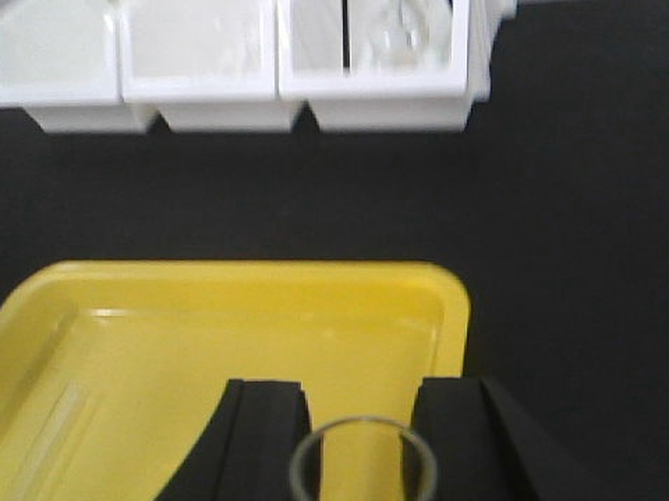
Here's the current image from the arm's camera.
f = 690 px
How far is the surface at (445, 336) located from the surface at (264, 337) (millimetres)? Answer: Roughly 132 mm in a straight line.
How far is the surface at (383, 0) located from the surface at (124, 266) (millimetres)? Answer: Roughly 307 mm in a straight line.
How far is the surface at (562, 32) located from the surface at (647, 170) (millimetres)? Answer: Roughly 202 mm in a straight line.
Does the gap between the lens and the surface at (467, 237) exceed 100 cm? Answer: No
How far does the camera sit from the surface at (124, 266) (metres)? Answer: About 0.497 m.
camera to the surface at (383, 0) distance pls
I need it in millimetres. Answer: Estimated at 583 mm.
